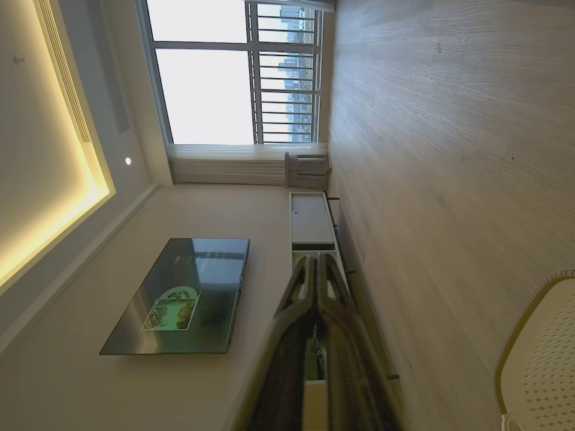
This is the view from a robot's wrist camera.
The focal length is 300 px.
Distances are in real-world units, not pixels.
Distance, the point at (182, 181) to the point at (116, 233)?
It's about 1.26m.
Which of the point at (305, 226) and the point at (182, 181) is the camera farther from?
The point at (182, 181) is deeper.
The point at (23, 30) — depth?
That's 2.64m.
From the camera, how far is the point at (116, 233)?
Somewhere near 3.19m.
Check whether the distance from the camera to the point at (348, 23) is below 4.1m.
Yep.
